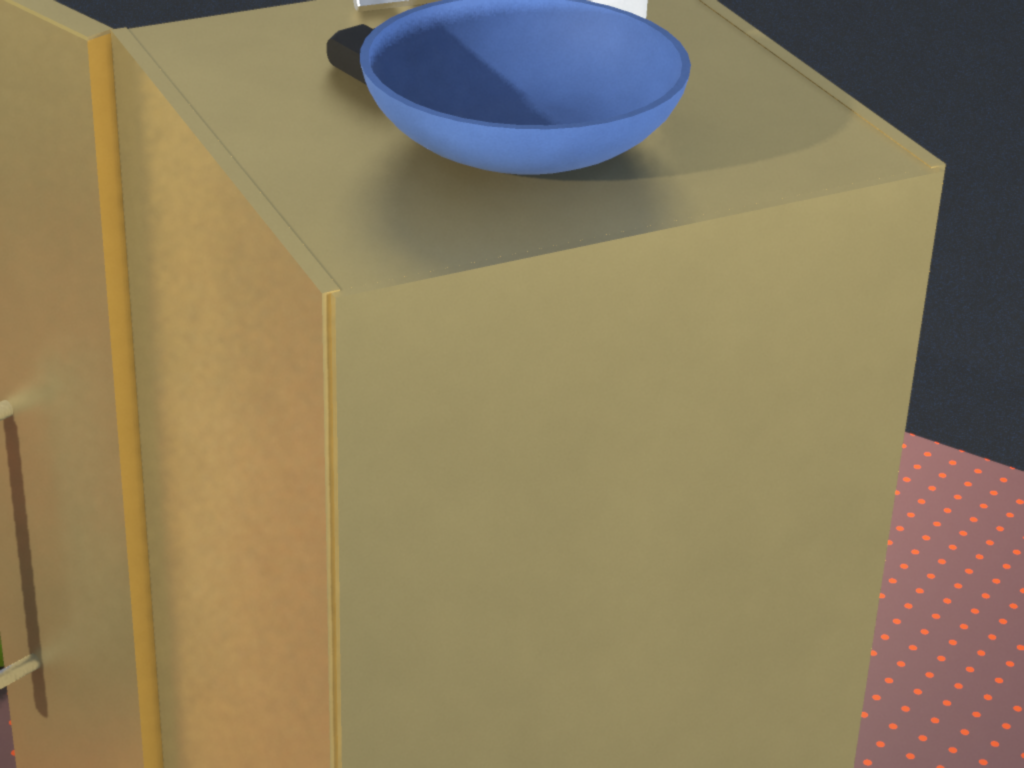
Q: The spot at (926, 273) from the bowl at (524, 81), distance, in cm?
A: 16
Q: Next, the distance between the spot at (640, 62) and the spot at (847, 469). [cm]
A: 17
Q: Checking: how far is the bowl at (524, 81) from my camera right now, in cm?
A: 80
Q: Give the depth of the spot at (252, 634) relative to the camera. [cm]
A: 84
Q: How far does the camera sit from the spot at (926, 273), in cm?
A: 78
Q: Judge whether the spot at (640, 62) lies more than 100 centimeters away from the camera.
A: no
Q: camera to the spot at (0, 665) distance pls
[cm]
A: 137
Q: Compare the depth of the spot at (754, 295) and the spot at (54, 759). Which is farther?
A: spot at (54, 759)
